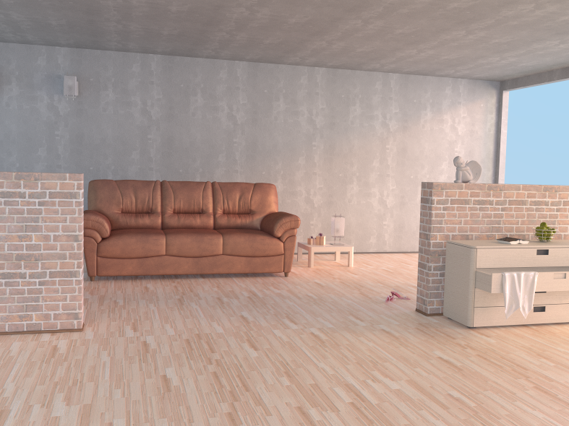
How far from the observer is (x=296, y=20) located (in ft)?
19.1

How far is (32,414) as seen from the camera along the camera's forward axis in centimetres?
292

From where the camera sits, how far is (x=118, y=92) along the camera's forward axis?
25.7 ft

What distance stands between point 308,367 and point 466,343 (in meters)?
1.23

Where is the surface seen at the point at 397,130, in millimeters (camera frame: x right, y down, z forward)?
(1549, -1137, 8744)

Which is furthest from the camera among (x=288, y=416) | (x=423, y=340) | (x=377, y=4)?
(x=377, y=4)

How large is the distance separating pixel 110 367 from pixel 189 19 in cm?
351

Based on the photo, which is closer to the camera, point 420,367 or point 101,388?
point 101,388

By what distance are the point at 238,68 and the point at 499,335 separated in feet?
16.5

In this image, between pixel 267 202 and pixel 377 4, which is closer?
pixel 377 4

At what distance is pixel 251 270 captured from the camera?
21.6 feet

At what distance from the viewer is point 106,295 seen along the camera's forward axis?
5577 mm

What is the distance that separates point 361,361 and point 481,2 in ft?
9.79

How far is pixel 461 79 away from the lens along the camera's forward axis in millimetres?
8923

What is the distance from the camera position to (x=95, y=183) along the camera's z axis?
696cm

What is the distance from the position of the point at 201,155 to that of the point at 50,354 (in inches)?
180

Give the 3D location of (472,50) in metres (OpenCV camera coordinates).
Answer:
(2.03, -1.76, 6.85)

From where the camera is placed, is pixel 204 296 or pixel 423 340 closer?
pixel 423 340

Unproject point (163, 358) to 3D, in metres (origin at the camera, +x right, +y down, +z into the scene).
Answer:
(-0.71, 0.85, 3.79)

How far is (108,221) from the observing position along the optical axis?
667 centimetres

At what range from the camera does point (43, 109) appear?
7.64m

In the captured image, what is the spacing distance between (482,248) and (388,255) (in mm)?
4085

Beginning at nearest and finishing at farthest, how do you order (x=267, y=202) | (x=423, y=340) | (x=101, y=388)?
(x=101, y=388) → (x=423, y=340) → (x=267, y=202)
